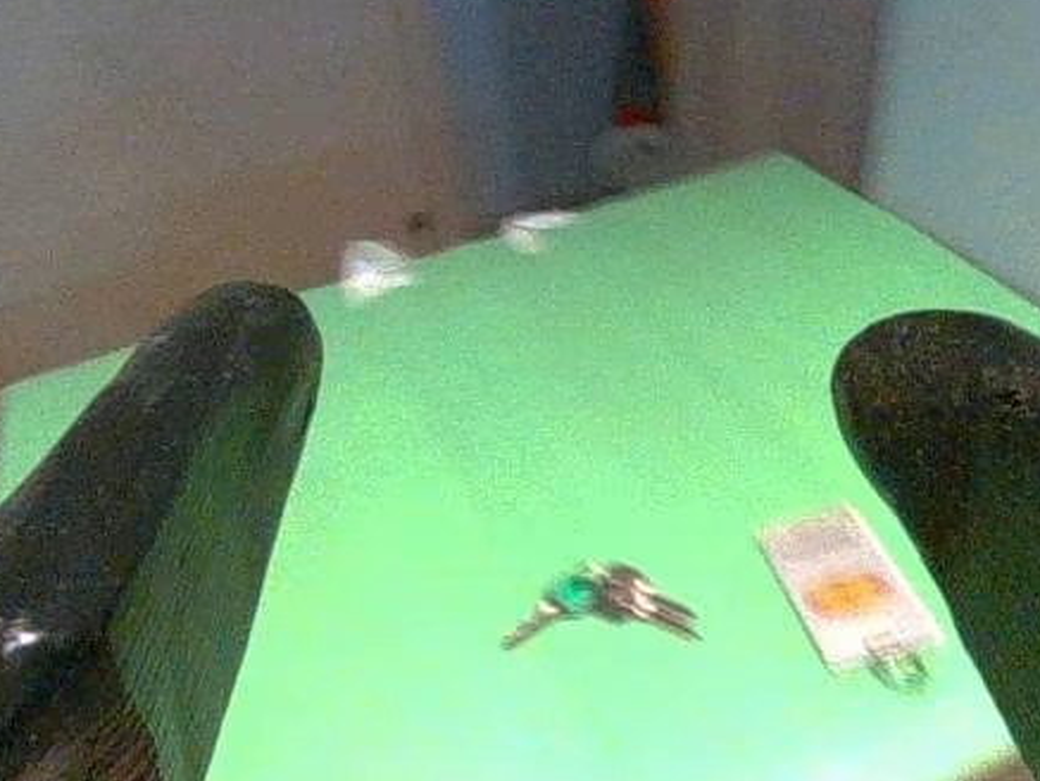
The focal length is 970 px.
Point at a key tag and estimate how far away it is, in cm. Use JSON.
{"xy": [862, 615], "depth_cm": 39.3}
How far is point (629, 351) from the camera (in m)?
0.56
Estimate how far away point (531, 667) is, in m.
0.40
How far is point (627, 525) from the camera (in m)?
0.45
